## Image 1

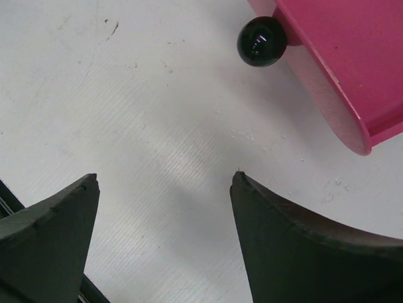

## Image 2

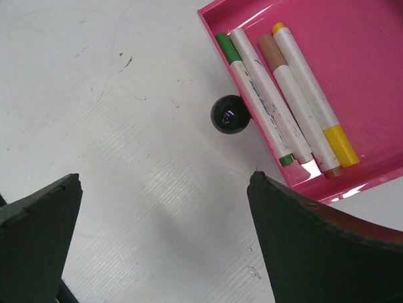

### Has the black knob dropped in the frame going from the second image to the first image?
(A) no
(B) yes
A

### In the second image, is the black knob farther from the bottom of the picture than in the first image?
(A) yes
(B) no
B

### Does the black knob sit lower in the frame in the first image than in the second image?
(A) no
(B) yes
A

